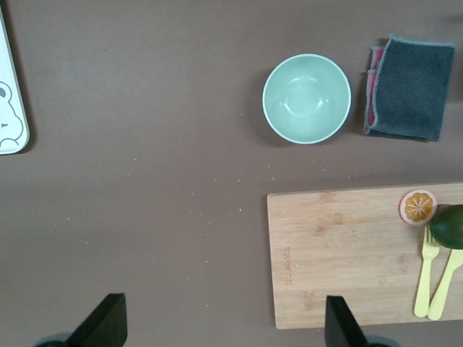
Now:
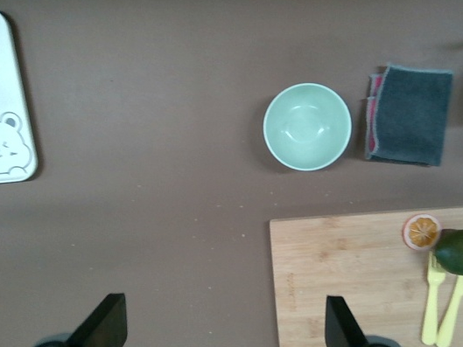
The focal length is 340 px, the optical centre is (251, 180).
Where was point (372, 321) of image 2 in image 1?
[366, 294]
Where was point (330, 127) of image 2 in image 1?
[329, 100]
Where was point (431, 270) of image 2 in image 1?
[426, 245]
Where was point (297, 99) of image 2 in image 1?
[296, 70]
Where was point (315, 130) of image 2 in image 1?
[314, 103]
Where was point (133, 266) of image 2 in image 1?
[129, 240]
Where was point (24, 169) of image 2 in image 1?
[16, 141]
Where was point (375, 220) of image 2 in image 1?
[372, 195]
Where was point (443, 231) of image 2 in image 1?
[438, 206]
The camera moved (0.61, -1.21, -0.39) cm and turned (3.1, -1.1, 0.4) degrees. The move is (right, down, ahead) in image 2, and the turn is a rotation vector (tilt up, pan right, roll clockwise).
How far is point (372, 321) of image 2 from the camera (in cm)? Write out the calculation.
Match in image 1: (366, 294)
Lens distortion: small
With the camera's turn undone = (366, 294) rotated by (-3.1, 1.1, -0.4) degrees = (377, 315)
Parallax in y = 315 − 321 = -6 px, too small to triangulate
Depth by eye ≈ 54.6 cm
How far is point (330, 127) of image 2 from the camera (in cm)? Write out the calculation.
Match in image 1: (329, 100)
Lens distortion: small
With the camera's turn undone = (329, 100) rotated by (-3.1, 1.1, -0.4) degrees = (334, 118)
Parallax in y = 118 − 127 = -9 px, too small to triangulate
Depth by eye ≈ 49.2 cm
